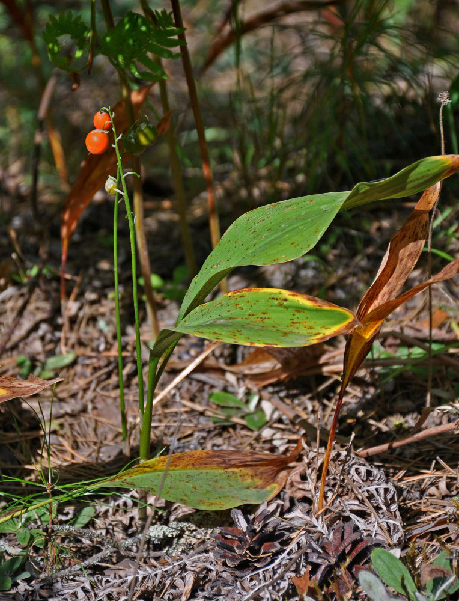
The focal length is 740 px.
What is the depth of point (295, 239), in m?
0.388
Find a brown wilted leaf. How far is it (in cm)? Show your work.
Pixel: (389, 281)
Endpoints: (342, 389), (435, 184)
Size in the image = √((435 - 342)² + (389 - 184)²) = 225 px
Actual size ≈ 12.7 cm
Depth = focal length × actual size / size in the image = 740 × 12.7 / 225 = 41.8 cm
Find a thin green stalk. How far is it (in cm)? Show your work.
Pixel: (134, 272)
Endpoints: (110, 111), (141, 433)
Size in the image = √((141 - 110)² + (433 - 111)²) = 323 px
Actual size ≈ 18.3 cm
Depth = focal length × actual size / size in the image = 740 × 18.3 / 323 = 41.9 cm
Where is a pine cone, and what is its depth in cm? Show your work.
Pixel: (339, 556)
Endpoints: (310, 577), (369, 536)
Size in the image = √((369 - 310)² + (577 - 536)²) = 72 px
Actual size ≈ 3.8 cm
Depth = focal length × actual size / size in the image = 740 × 3.8 / 72 = 39.1 cm
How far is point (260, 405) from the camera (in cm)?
53.6
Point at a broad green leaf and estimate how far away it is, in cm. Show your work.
Pixel: (210, 478)
Endpoints: (89, 487), (288, 472)
Size in the image = √((288 - 89)² + (487 - 472)²) = 200 px
Actual size ≈ 11.3 cm
Depth = focal length × actual size / size in the image = 740 × 11.3 / 200 = 41.8 cm
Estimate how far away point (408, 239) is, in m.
0.415
